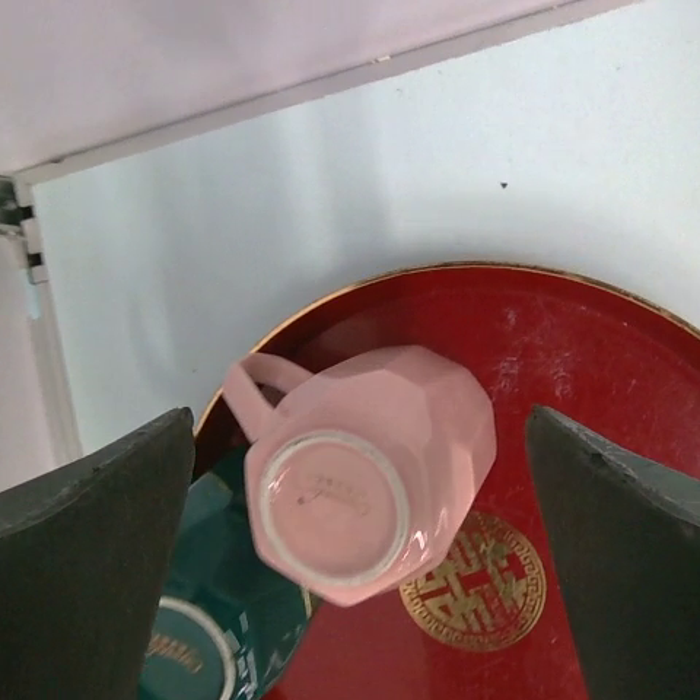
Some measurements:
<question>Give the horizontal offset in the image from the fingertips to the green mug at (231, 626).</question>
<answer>Left by 1.6 inches</answer>
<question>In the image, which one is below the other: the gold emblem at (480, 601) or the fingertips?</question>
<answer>The gold emblem at (480, 601)</answer>
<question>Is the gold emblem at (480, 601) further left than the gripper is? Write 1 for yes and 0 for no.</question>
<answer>0</answer>
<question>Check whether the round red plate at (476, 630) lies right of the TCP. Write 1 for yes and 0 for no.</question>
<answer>1</answer>
